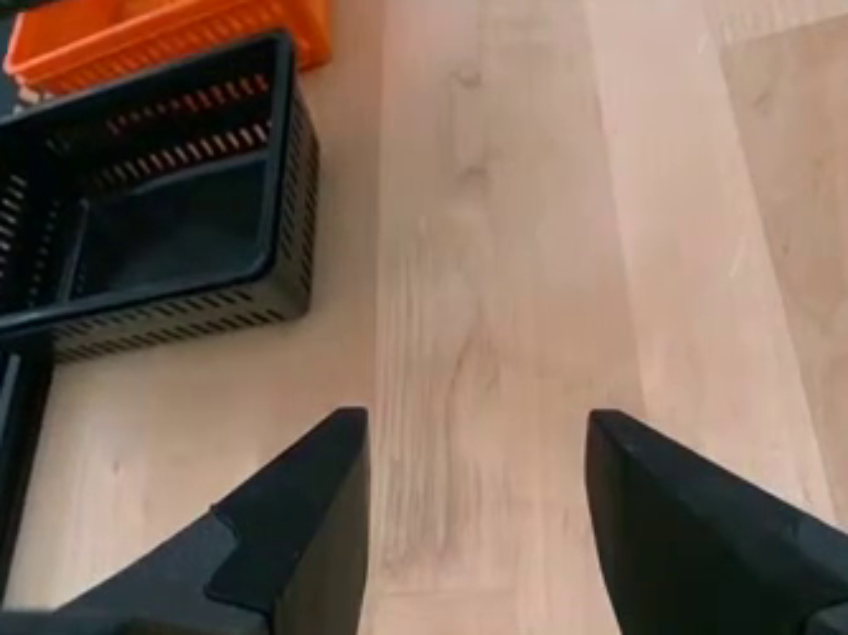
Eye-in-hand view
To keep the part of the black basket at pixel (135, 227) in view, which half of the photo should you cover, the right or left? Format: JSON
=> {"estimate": "right"}
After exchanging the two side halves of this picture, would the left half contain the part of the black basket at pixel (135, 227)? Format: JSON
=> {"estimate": "no"}
